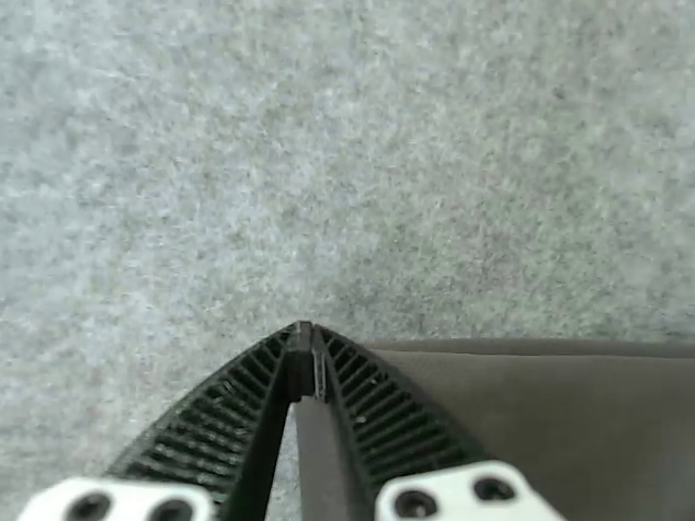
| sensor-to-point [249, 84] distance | 146 millimetres |
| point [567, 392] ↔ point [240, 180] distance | 109 millimetres |
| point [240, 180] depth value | 147 millimetres |
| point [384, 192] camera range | 152 millimetres |
